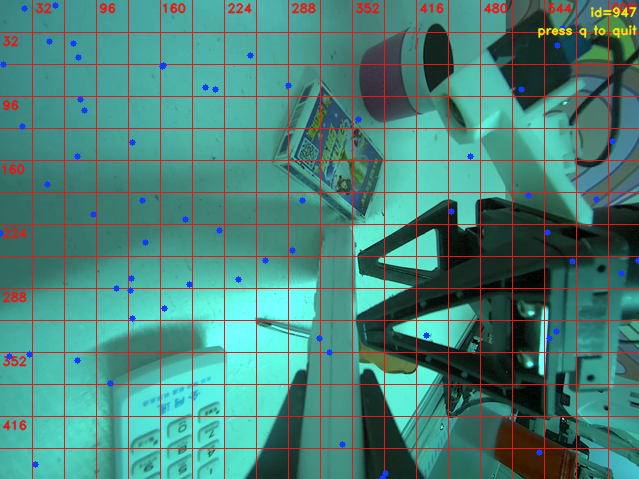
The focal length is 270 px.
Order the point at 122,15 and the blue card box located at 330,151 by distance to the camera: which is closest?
the point at 122,15
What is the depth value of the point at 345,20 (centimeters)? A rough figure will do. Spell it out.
twenty-one centimetres
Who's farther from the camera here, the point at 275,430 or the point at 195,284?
the point at 195,284
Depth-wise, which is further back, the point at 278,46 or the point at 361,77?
the point at 361,77
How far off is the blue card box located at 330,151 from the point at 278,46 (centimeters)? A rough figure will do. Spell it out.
seven centimetres
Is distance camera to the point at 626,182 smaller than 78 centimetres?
yep
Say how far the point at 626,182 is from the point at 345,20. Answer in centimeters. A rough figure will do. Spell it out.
sixty centimetres
